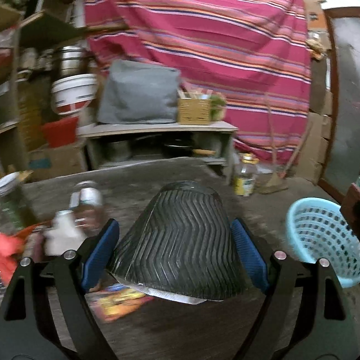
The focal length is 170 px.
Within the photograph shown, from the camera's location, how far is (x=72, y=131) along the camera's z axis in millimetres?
720

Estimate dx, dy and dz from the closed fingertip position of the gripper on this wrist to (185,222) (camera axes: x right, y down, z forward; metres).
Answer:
(0.007, -0.007, -0.034)

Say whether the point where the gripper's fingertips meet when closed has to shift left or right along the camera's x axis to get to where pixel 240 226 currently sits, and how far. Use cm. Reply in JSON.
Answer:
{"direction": "right", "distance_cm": 4.3}

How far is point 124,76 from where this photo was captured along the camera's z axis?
734mm

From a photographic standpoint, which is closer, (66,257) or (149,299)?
(66,257)

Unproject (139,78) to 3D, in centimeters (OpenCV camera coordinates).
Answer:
(-20.1, -51.4, 73.6)

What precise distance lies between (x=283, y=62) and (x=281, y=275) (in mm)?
1625

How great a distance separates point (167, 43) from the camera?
86.0cm

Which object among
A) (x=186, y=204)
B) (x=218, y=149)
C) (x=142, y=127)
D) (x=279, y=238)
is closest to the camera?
(x=186, y=204)

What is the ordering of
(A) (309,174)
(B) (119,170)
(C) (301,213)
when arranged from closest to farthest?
(C) (301,213), (B) (119,170), (A) (309,174)

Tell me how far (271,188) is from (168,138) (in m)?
0.938

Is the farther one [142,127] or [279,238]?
[142,127]

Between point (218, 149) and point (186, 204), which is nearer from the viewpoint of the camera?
point (186, 204)

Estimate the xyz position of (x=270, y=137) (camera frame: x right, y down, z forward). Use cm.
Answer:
(76.7, -35.5, 128.0)

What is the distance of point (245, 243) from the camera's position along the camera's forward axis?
0.088 meters

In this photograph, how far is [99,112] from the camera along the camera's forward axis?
2.924 ft

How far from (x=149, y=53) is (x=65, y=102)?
0.618 m

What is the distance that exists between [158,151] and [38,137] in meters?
0.752

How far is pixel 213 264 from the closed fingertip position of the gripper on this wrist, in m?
0.055

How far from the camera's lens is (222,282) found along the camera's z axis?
7.7 centimetres

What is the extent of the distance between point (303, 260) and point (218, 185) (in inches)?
10.22

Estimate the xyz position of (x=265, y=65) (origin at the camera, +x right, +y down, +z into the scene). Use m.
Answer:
(0.679, -0.882, 0.991)

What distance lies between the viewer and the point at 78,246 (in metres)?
0.164

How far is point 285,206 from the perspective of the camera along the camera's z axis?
110.0 centimetres

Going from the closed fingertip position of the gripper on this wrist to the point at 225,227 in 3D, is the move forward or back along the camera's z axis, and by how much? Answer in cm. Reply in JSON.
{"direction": "back", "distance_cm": 2.6}

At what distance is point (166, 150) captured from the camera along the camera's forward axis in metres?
0.884

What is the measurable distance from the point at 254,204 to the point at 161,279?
1.205 metres
